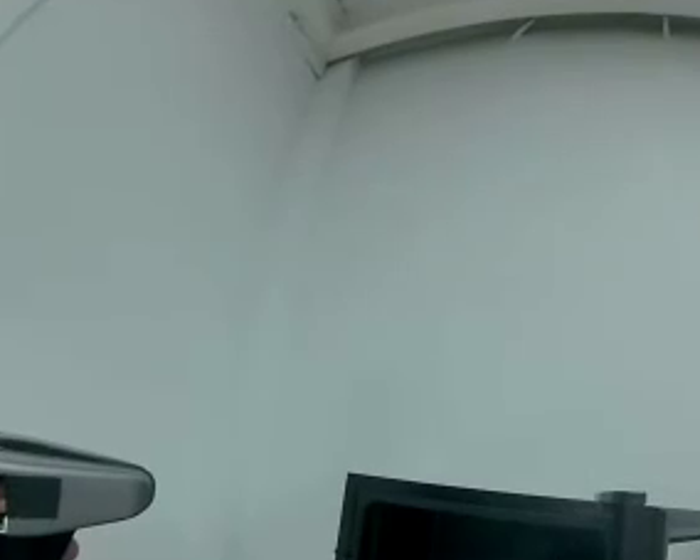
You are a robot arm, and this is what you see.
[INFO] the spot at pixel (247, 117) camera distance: 154.3 centimeters
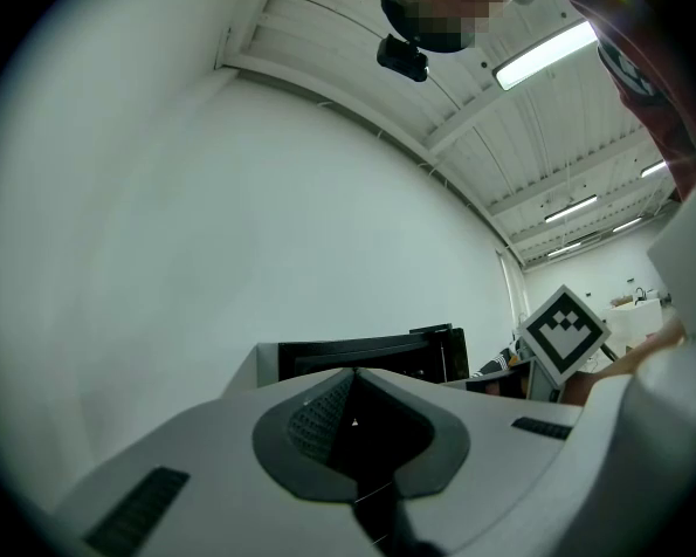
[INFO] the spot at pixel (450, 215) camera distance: 191.5 centimeters
